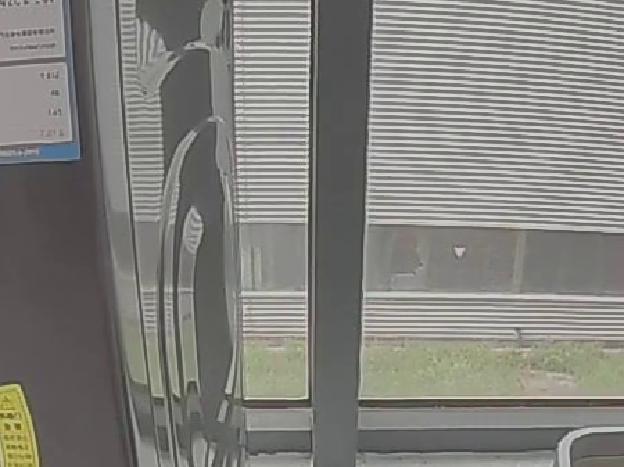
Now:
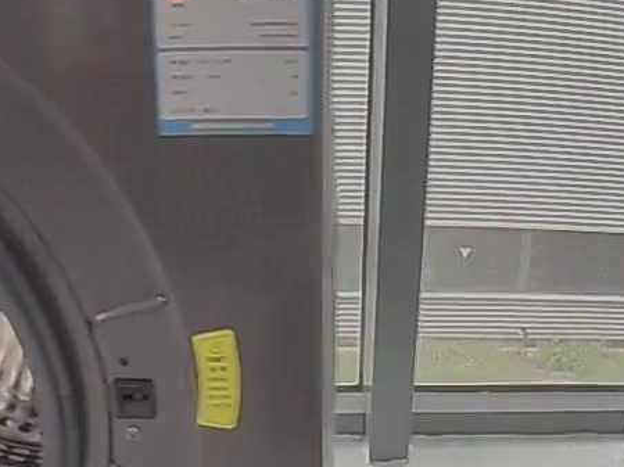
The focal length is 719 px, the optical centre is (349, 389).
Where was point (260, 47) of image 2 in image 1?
[15, 61]
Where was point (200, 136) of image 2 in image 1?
out of view
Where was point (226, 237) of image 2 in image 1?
[1, 281]
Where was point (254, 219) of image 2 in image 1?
[28, 260]
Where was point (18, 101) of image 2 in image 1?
out of view
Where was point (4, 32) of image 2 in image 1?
out of view
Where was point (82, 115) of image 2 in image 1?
out of view
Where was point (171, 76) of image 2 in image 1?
out of view
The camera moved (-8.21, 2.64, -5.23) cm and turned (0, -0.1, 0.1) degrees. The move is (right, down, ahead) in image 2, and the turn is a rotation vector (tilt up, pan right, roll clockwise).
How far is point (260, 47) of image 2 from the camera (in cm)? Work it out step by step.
Match in image 1: (15, 61)
Lens distortion: too large to triangulate
Depth ≈ 28.2 cm
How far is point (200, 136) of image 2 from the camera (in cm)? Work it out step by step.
Match in image 1: out of view, so can't triangulate
Depth ≈ 29.8 cm
